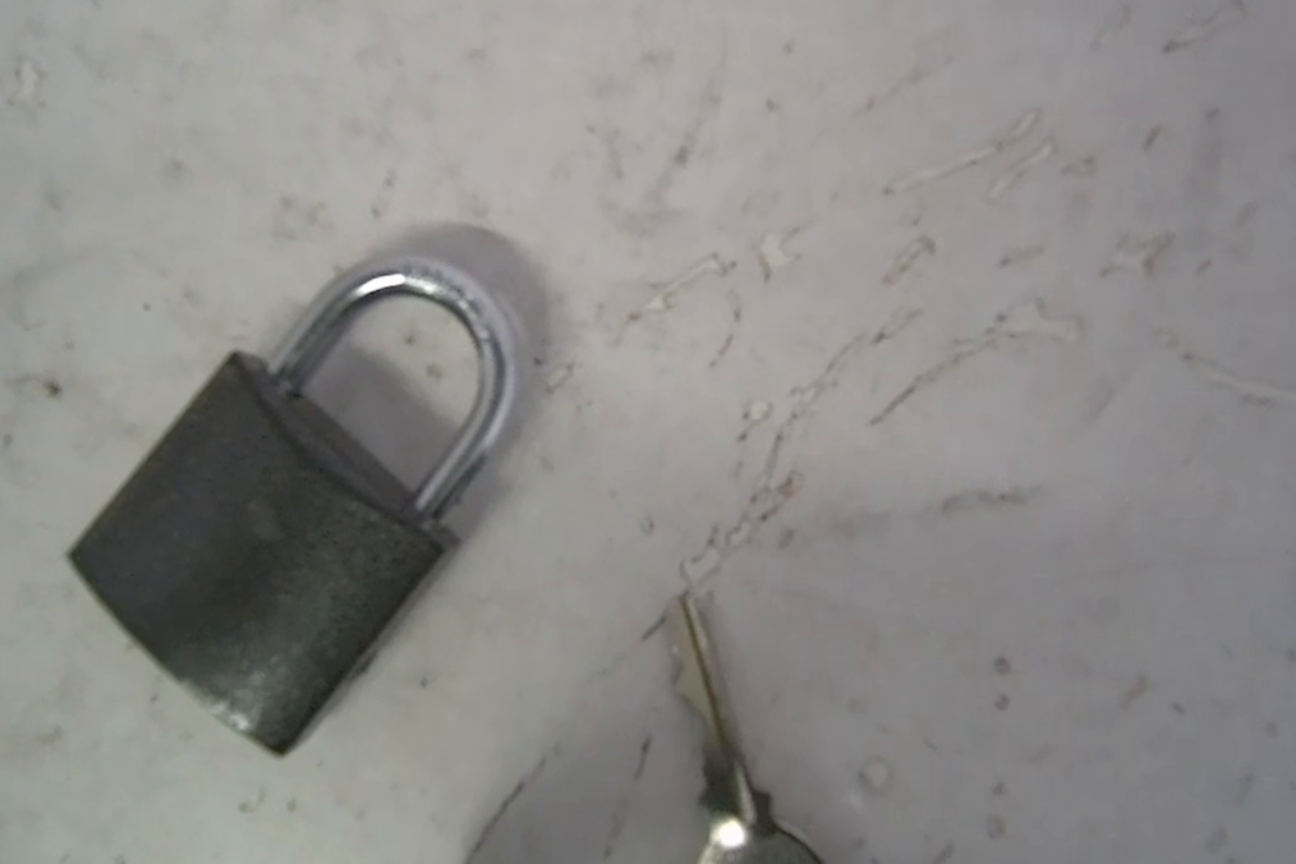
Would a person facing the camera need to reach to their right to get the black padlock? yes
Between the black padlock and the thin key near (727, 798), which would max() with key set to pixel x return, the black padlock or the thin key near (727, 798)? the thin key
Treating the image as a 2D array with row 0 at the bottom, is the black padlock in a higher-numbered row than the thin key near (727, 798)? yes
